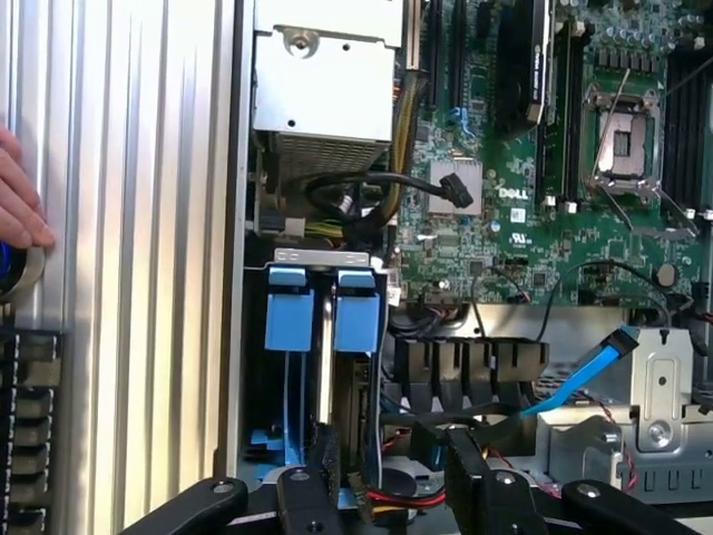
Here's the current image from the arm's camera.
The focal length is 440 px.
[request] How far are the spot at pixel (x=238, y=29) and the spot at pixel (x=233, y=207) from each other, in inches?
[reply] 3.0 in
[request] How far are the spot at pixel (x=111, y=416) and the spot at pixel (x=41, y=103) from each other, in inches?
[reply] 9.7 in
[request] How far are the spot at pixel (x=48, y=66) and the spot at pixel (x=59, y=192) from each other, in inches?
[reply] 3.8 in
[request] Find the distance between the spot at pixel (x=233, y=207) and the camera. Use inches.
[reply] 7.3 in
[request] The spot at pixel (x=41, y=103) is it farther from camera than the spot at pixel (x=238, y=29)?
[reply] yes
